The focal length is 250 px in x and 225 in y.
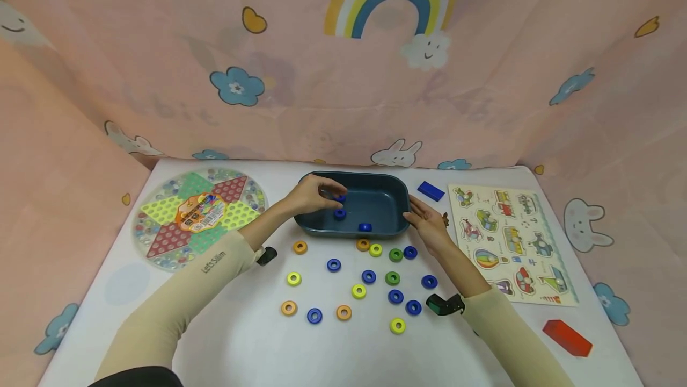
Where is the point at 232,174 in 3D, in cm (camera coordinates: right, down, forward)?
(-27.8, -5.6, 64.3)

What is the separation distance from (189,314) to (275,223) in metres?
0.171

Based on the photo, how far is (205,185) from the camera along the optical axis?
0.611m

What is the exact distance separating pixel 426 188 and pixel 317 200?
0.324m

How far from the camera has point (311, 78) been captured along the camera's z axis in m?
0.413

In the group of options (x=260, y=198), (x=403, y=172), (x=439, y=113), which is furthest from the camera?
(x=403, y=172)

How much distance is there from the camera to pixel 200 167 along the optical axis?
648mm

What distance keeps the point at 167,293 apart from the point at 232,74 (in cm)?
36.1

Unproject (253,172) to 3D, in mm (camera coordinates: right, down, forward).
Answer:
(-225, -61, 643)

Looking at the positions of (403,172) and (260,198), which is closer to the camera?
(260,198)

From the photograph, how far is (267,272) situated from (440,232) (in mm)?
350

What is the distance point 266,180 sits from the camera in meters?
0.622

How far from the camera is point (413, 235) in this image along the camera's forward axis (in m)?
0.579

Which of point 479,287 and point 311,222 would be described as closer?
point 479,287

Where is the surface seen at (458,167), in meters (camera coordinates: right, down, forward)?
(0.310, -0.078, 0.676)

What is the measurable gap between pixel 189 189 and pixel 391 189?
0.482 m

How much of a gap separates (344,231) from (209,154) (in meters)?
0.399

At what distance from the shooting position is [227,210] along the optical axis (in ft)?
1.870

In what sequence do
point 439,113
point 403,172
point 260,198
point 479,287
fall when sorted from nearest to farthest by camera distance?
point 479,287 < point 439,113 < point 260,198 < point 403,172

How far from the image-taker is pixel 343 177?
2.086 ft

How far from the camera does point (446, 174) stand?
67.8 centimetres

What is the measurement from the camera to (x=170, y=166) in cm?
64.8

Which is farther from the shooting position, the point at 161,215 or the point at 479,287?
the point at 161,215
